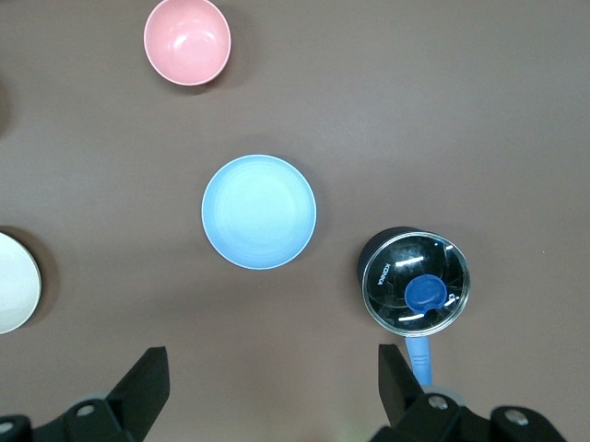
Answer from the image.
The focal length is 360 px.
How far does the camera sit from the surface at column 50, row 269 (inches)? Return JSON.
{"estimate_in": 25.8}
How far is the surface at column 422, row 394 from the surface at column 239, row 357 (inches)? Return JSON.
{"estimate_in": 24.2}
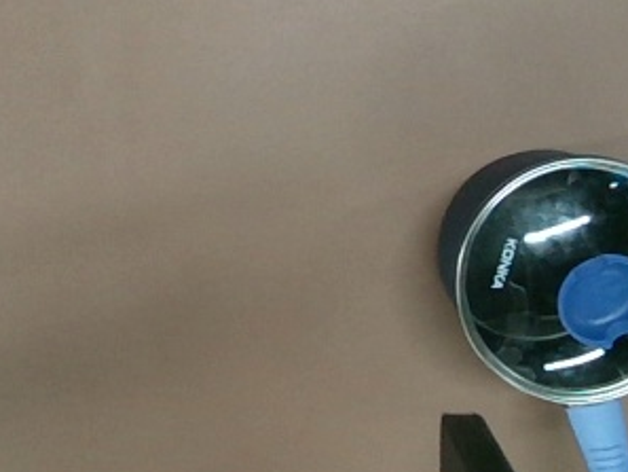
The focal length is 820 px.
How far does the camera sit from the surface at column 330, row 333 (inches)? Return JSON.
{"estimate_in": 26.4}
How far is the surface at column 330, row 333 from the surface at column 144, row 92 (inches)? Return JSON.
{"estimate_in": 9.5}
